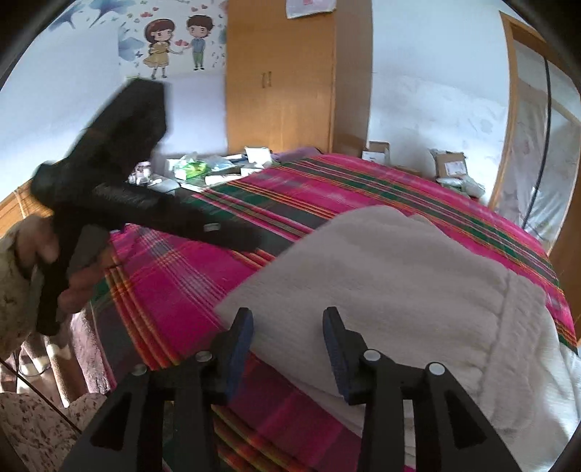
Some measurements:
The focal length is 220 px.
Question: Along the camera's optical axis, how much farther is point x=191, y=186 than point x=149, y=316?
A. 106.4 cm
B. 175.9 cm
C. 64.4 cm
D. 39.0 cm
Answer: C.

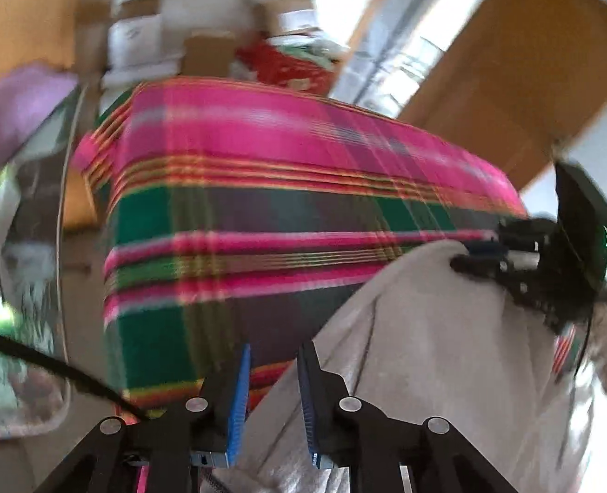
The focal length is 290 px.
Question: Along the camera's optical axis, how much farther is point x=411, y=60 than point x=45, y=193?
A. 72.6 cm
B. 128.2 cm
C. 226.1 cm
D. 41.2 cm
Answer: B.

